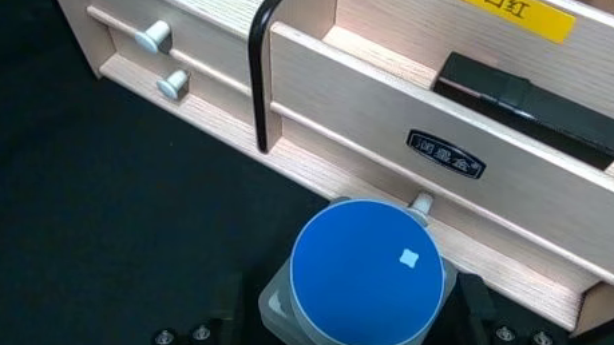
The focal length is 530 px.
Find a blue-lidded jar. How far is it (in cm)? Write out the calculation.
Pixel: (361, 286)
Edges: (292, 247), (429, 331)
Size in pixels = √((429 - 292)² + (331 - 247)²) = 161 px
Physical size ≈ 5.3 cm
Depth = focal length · physical size / size in pixels = 530 · 5.3 / 161 = 17.4 cm
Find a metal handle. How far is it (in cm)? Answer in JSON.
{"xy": [422, 205], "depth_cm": 23.0}
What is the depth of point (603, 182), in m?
0.166
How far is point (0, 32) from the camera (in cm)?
30.6
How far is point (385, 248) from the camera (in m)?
0.187
